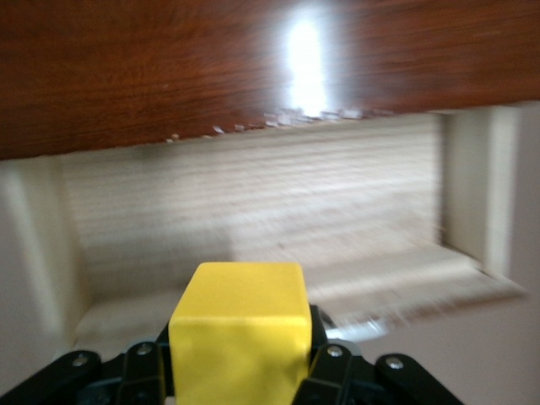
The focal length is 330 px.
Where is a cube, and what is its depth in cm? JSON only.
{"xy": [240, 333], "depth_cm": 11.5}
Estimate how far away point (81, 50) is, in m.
0.146
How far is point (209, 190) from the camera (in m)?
0.249
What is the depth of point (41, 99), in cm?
14.7
